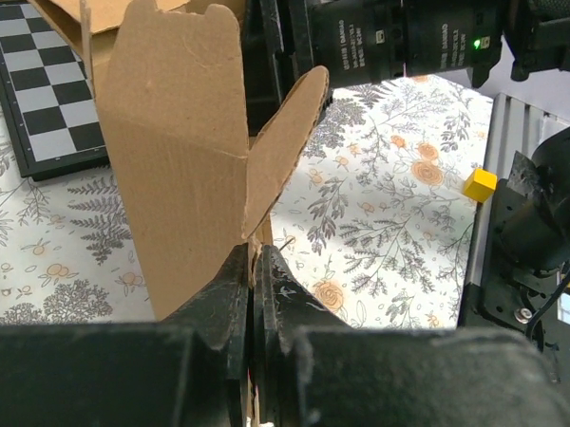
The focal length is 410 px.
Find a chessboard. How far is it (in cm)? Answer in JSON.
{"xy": [42, 81], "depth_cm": 43.8}
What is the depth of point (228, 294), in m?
0.093
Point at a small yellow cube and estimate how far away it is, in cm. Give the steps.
Location: (482, 182)
Opposite edges: (473, 199), (486, 172)
Apparent span = sqrt((486 - 473)^2 + (199 - 172)^2) = 30 px
Real span ≈ 3.4 cm
Distance = focal length * real span / apparent span = 410 * 3.4 / 30 = 46.5 cm
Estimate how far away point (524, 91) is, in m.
0.620
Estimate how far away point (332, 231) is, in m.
0.407
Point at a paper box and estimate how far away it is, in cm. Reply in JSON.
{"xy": [201, 180], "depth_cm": 15.4}
